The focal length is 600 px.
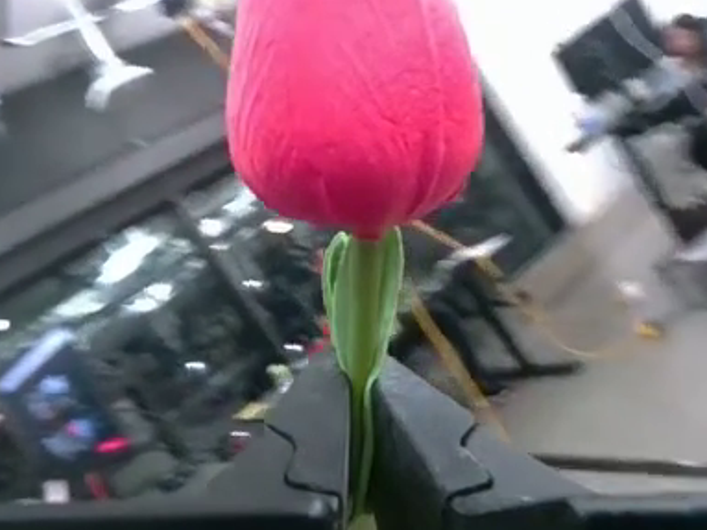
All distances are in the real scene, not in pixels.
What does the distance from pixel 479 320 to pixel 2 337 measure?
9.614ft

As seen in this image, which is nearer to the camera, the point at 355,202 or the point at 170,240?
the point at 355,202

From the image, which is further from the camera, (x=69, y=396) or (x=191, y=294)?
(x=191, y=294)

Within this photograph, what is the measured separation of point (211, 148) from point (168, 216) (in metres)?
0.582

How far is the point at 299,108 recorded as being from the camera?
0.267 ft

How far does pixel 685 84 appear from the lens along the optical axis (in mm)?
2970

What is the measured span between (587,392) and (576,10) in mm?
2438

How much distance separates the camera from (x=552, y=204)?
4.880 meters

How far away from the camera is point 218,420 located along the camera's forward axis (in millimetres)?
3630

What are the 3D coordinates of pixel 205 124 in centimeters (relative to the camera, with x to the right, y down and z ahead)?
(-99.3, -93.9, 392.6)

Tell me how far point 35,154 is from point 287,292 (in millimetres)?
1770

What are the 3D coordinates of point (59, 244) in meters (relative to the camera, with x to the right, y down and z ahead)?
(-1.693, -0.118, 3.303)

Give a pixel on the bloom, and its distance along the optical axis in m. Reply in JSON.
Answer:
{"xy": [353, 85], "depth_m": 0.081}

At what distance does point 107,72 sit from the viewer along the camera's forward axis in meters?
3.376

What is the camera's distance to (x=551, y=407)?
2985mm

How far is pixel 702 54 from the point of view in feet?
9.506

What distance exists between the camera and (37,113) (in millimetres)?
3324

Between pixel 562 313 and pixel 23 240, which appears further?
pixel 562 313
